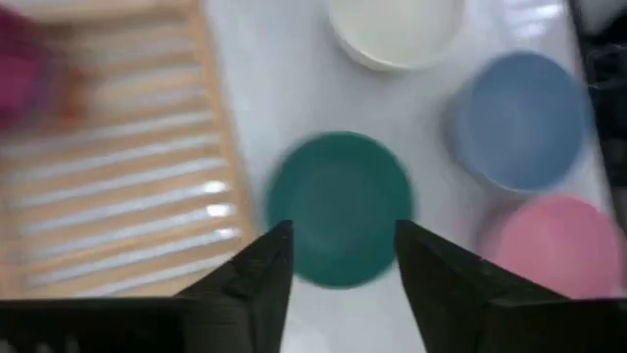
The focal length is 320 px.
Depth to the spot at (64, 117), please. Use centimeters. Around 33.6 centimeters
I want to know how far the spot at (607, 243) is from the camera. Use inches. Around 14.2 inches
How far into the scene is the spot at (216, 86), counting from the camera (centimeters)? Around 35.9 centimeters
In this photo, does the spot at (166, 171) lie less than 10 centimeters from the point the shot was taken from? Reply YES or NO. NO
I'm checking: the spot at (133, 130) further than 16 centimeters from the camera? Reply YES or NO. YES
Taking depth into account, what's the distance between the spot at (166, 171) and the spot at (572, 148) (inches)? Around 17.9 inches
